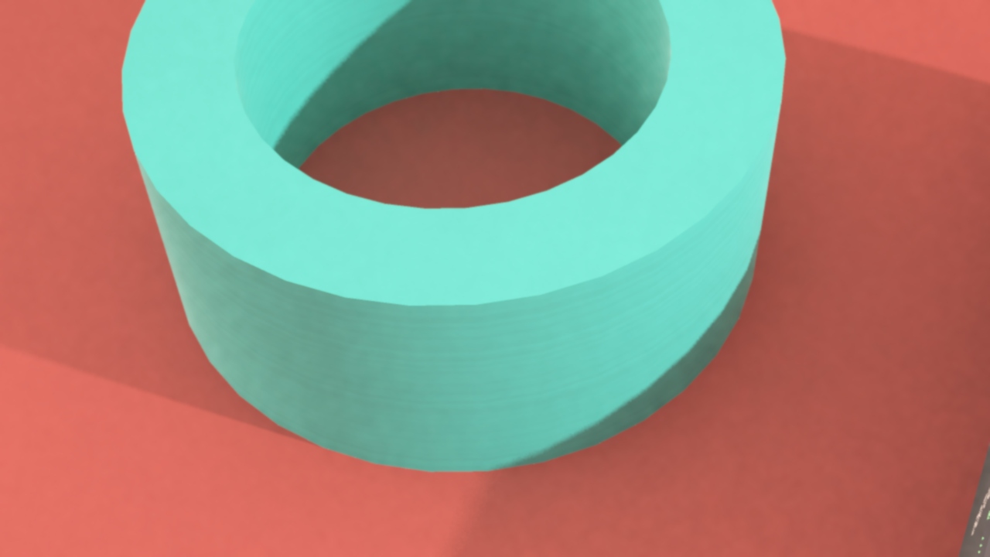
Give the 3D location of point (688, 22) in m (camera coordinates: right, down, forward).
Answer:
(0.034, -0.045, 0.267)

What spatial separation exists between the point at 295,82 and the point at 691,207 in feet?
0.31

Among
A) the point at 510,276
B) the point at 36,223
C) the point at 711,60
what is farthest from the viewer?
the point at 36,223

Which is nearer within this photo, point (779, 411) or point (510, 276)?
point (510, 276)

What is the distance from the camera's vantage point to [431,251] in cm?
23.7

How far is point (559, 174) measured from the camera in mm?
311

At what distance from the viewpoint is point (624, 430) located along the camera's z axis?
272 millimetres

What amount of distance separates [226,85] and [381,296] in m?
0.06

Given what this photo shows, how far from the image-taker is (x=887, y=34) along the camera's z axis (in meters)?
0.33

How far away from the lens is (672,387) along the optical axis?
0.27 m

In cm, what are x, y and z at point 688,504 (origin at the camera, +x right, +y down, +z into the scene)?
(3.3, 3.9, 26.2)

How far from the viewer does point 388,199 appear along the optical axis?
1.011 ft

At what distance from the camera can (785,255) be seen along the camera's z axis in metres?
0.30

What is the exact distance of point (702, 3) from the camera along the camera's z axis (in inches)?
10.64

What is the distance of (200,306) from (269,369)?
1.8 cm

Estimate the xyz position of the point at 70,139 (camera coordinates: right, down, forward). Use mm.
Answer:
(-89, -29, 322)

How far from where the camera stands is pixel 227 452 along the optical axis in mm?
272

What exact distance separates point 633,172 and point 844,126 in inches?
3.46

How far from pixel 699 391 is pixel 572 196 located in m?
0.05

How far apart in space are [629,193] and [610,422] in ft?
0.15

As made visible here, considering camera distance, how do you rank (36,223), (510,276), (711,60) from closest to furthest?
(510,276), (711,60), (36,223)

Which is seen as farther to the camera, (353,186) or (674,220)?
(353,186)

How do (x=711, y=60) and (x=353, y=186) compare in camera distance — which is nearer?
(x=711, y=60)
